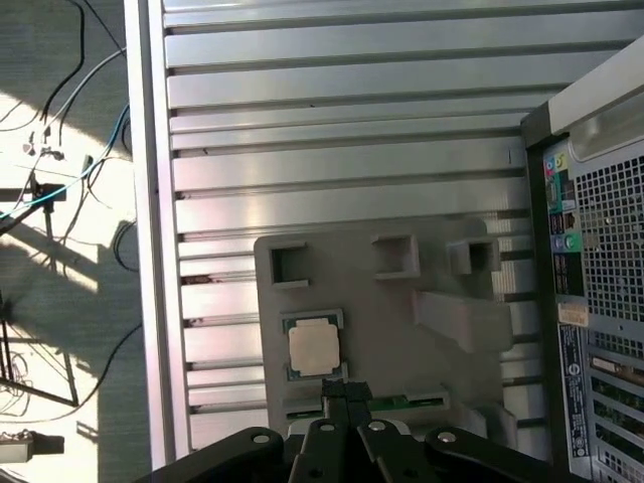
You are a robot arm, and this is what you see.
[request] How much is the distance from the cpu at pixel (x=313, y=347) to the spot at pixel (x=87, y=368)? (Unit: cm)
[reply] 110.9
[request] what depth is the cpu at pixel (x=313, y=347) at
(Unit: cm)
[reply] 34.7
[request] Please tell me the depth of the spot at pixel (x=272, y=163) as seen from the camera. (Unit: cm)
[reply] 37.4
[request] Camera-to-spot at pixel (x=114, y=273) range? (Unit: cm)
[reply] 118.4
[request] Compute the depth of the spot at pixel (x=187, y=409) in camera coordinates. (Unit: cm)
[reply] 36.4
